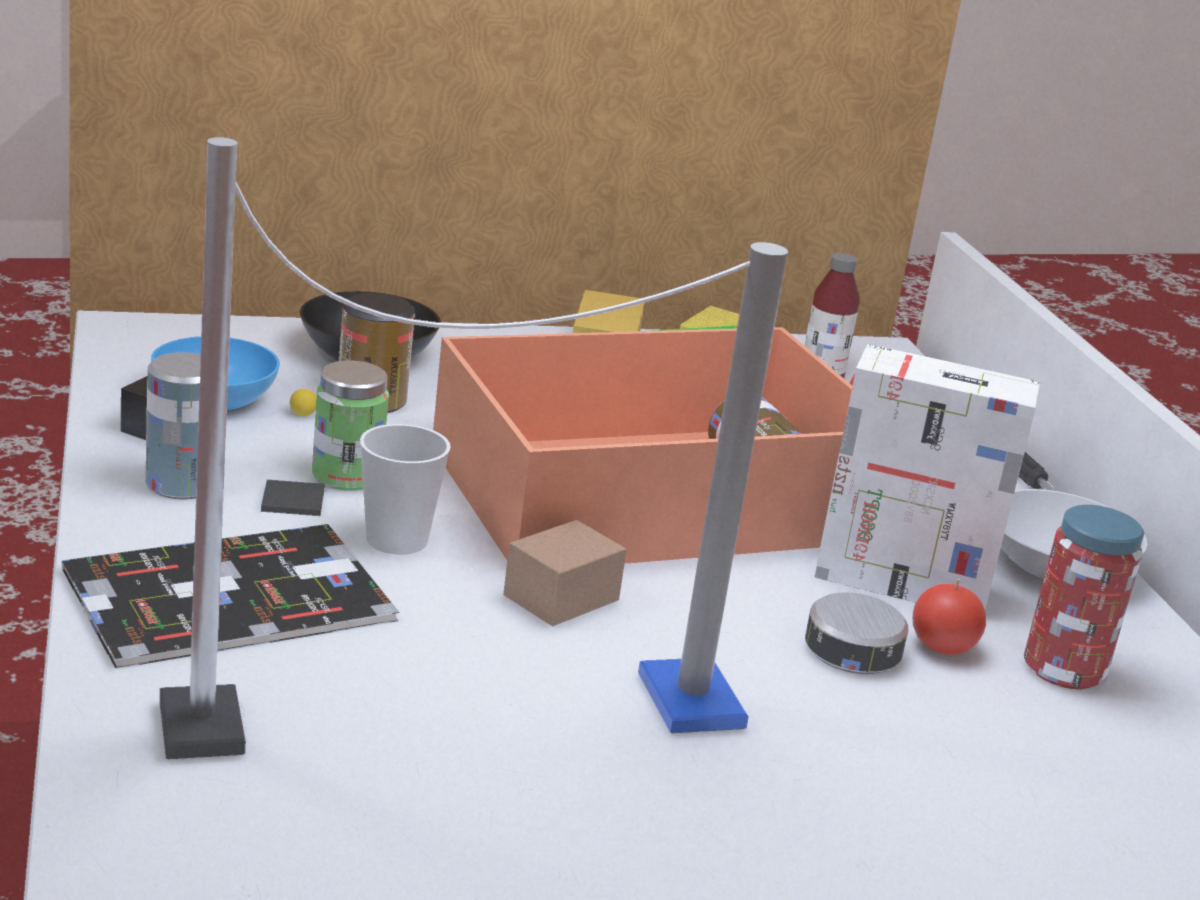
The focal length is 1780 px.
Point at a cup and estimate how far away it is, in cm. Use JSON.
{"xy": [401, 485], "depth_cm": 155.0}
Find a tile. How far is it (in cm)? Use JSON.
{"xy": [293, 497], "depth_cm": 164.9}
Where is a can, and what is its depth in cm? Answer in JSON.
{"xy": [380, 340], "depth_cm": 181.4}
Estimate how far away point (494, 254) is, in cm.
216.6
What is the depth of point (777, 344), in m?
1.895
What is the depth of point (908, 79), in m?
2.187
